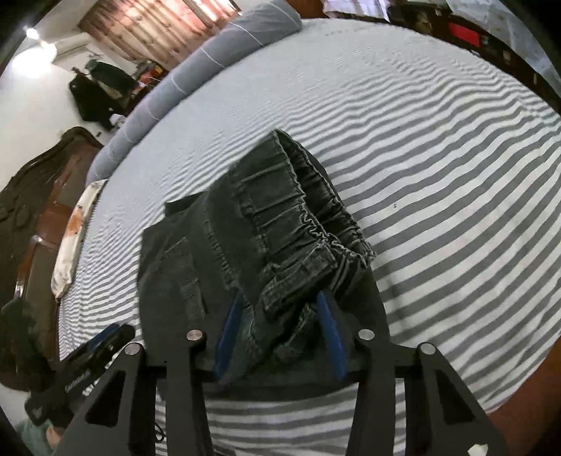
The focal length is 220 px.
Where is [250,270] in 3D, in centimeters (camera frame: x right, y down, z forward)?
(-1.8, 2.2, 14.3)

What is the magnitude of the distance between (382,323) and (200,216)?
17.1 centimetres

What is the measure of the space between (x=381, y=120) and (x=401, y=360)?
0.760 feet

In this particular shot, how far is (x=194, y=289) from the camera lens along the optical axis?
0.587 feet

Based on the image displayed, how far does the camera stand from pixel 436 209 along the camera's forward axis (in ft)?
0.453

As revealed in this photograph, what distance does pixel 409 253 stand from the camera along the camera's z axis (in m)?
0.140

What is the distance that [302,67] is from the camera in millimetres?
355

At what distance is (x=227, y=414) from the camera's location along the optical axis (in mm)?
158

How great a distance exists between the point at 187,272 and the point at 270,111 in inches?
10.80

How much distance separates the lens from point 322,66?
1.049 feet

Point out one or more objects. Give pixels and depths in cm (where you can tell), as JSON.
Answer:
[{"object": "dark carved wooden headboard", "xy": [32, 197]}, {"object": "elastic gathered waistband", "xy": [302, 225], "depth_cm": 12.8}]

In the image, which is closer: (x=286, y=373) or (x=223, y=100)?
(x=286, y=373)

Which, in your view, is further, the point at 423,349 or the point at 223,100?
the point at 223,100

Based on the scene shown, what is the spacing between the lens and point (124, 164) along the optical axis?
0.808 m

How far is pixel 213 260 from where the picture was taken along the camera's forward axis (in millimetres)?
169

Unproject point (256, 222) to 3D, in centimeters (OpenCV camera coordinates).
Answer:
(-1.5, -1.1, 14.7)

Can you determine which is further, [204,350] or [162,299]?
[162,299]

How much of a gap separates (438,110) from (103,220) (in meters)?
0.926
